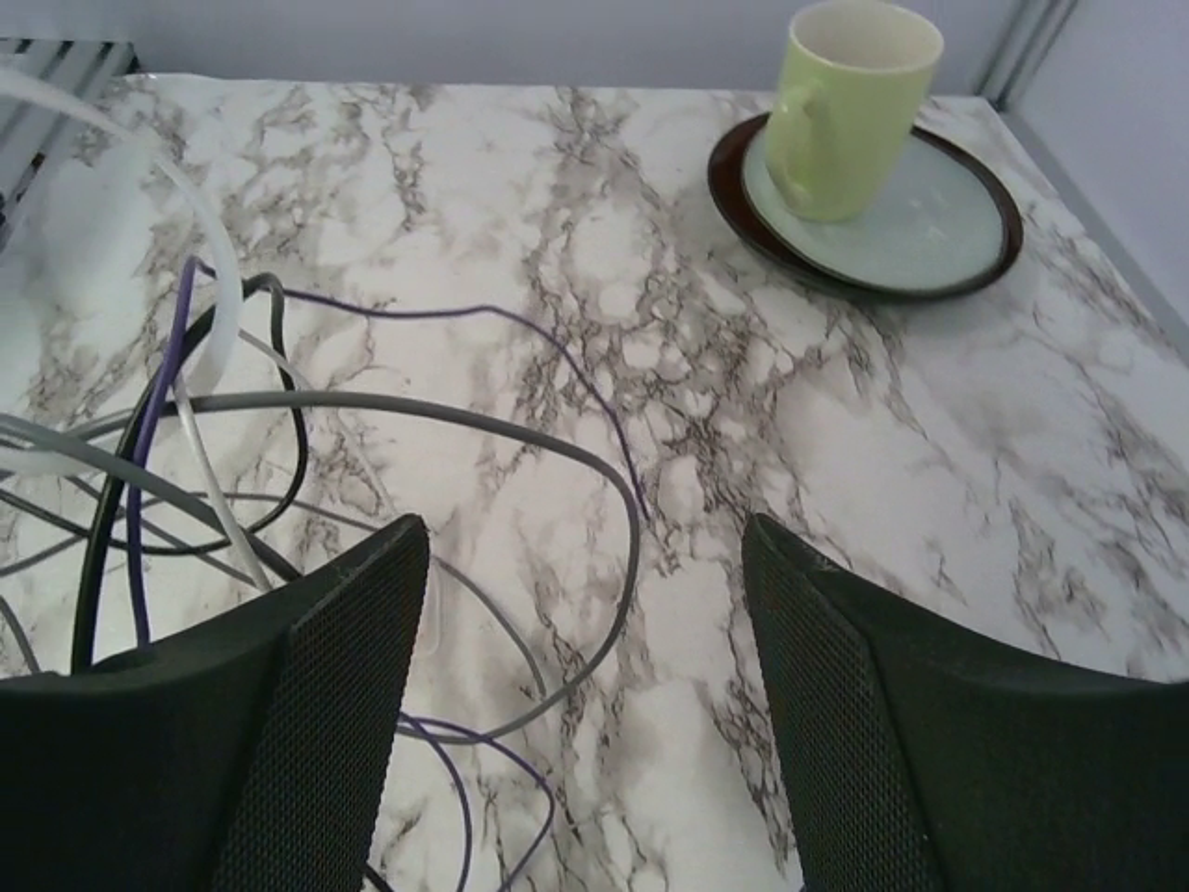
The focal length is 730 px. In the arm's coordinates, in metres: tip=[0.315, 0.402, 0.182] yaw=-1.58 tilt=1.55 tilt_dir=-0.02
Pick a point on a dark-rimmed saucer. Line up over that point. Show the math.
Dark-rimmed saucer: pixel (929, 233)
Going straight down, the gripper lands at: (552, 765)
Error right in the image ≈ 0.227 m
Error up in the image ≈ 0.316 m
Image right, in the arm's axes = (cos(yaw), sin(yaw)) = (cos(-1.58), sin(-1.58)) = (-0.009, -1.000)
Image up, in the arm's axes = (-sin(yaw), cos(yaw)) = (1.000, -0.009)
Move = error right × image right + error up × image up = 0.227 × (-0.009, -1.000) + 0.316 × (1.000, -0.009) = (0.314, -0.230) m
Target = tip + move = (0.315, 0.402) + (0.314, -0.230) = (0.629, 0.172) m
Length of the move = √(0.314² + (-0.230)²) = 0.389 m
Lined up to begin with (within 0.02 m)? 0.389 ≥ 0.02, so no
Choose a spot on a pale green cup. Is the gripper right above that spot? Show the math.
Pale green cup: pixel (846, 93)
Going straight down, the gripper lands at: (552, 765)
Error right in the image ≈ 0.141 m
Error up in the image ≈ 0.306 m
Image right, in the arm's axes = (cos(yaw), sin(yaw)) = (cos(-1.58), sin(-1.58)) = (-0.009, -1.000)
Image up, in the arm's axes = (-sin(yaw), cos(yaw)) = (1.000, -0.009)
Move = error right × image right + error up × image up = 0.141 × (-0.009, -1.000) + 0.306 × (1.000, -0.009) = (0.305, -0.144) m
Target = tip + move = (0.315, 0.402) + (0.305, -0.144) = (0.620, 0.258) m
Length of the move = √(0.305² + (-0.144)²) = 0.337 m
Lined up (within 0.02 m)? 0.337 ≥ 0.02, so no
